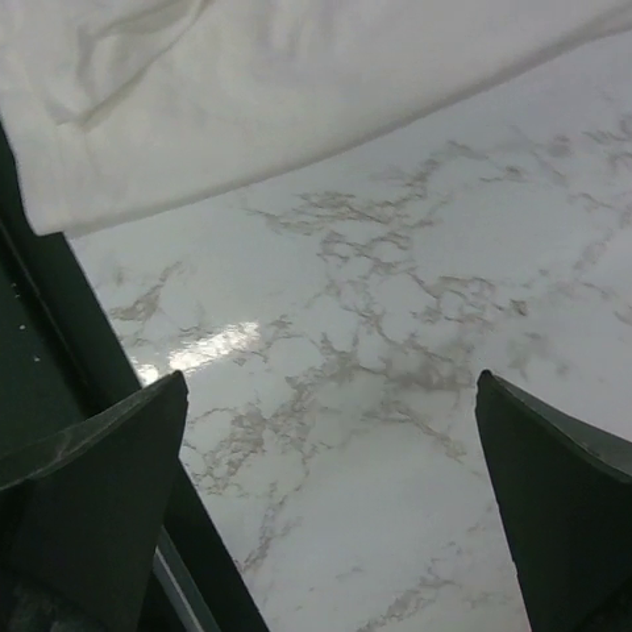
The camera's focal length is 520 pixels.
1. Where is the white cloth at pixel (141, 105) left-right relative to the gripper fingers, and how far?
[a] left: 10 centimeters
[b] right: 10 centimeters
[a]
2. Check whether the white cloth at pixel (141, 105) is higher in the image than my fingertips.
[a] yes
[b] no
[a]
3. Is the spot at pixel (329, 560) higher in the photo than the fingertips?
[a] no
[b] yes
[a]
